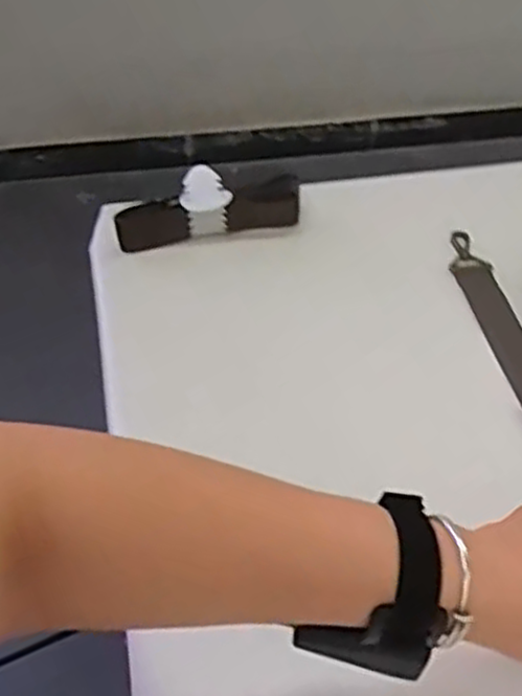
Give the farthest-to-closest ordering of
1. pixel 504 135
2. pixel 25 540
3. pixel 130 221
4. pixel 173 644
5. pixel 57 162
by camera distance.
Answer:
pixel 504 135
pixel 57 162
pixel 130 221
pixel 173 644
pixel 25 540

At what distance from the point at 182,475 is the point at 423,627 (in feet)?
0.429

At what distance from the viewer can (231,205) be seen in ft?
2.513

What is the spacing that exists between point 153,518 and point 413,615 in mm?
127

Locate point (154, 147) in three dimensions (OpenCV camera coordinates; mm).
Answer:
(-333, -627, 2369)

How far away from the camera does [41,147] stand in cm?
235.5

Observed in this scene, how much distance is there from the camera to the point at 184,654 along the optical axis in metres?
0.461

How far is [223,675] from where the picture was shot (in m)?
0.457

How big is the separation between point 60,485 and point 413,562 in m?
0.163

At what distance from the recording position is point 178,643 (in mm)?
463

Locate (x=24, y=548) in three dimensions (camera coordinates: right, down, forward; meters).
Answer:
(-0.096, 0.081, 0.317)

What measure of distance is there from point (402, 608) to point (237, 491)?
9.1 centimetres

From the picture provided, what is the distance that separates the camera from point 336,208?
2.662ft

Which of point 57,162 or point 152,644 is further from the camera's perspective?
point 57,162

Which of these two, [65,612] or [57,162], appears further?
[57,162]

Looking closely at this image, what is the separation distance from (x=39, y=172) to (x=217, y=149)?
1.854 feet

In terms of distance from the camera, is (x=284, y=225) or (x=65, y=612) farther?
(x=284, y=225)

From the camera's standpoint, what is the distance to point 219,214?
77.0cm

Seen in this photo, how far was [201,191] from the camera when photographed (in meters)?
0.759

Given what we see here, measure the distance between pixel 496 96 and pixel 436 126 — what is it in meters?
0.300

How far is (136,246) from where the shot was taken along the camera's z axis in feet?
2.511

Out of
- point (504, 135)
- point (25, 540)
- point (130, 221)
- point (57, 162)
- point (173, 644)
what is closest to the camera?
point (25, 540)

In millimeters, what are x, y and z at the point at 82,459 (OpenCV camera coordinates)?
(-77, 48, 335)
